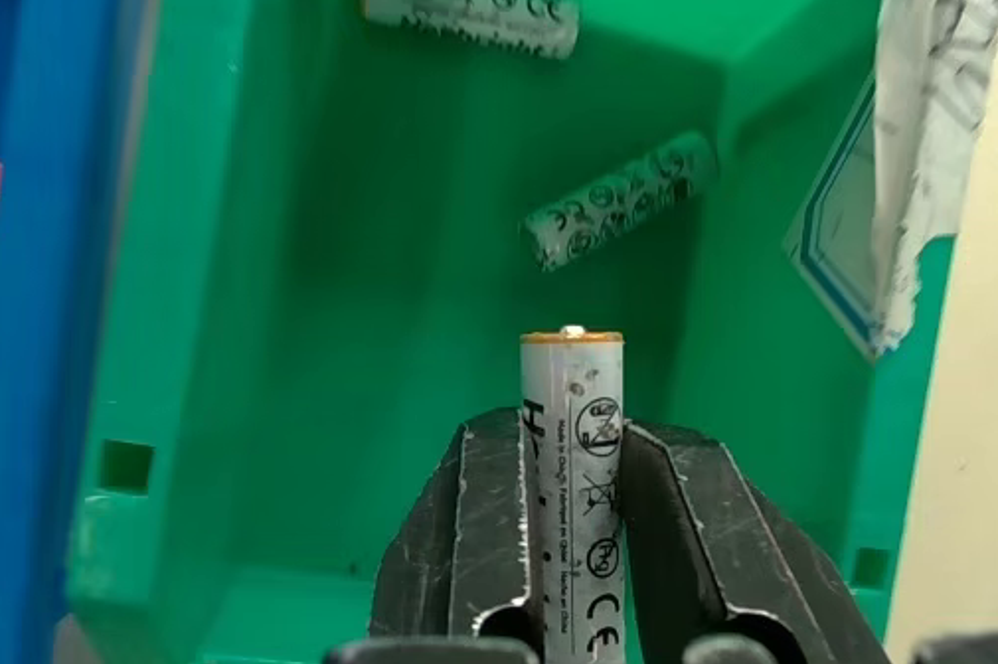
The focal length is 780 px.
(1) What's the 3D distance the grey-silver battery located at (609, 206) to the blue bin located at (42, 76)? I need it in centimeters. Reply in plain English.
Solution: 12.6 centimetres
(2) The grey-silver battery located at (609, 206) less wide than 3 centimetres?
Solution: Yes
(3) Out of the grey-silver battery located at (609, 206) and the blue bin located at (42, 76), which one is the farther away? Reply in plain English.
Solution: I'd go with the grey-silver battery.
